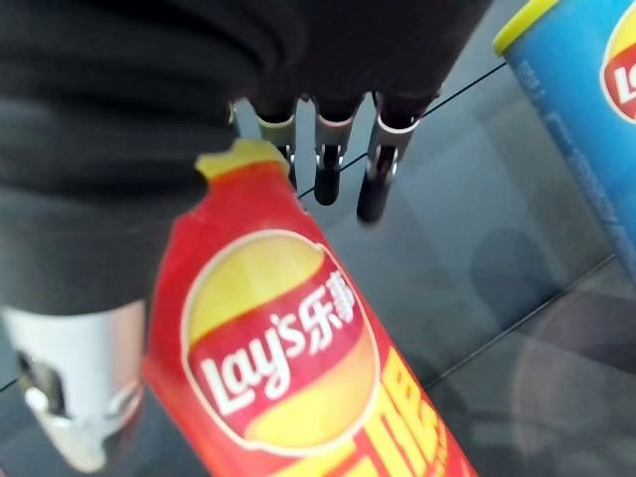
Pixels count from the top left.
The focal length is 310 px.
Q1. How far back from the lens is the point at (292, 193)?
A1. 9.8 cm.

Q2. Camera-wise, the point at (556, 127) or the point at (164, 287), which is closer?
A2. The point at (164, 287).

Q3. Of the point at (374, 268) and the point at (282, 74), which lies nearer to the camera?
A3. The point at (282, 74).

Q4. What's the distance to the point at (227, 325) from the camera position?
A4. 7.5 cm.

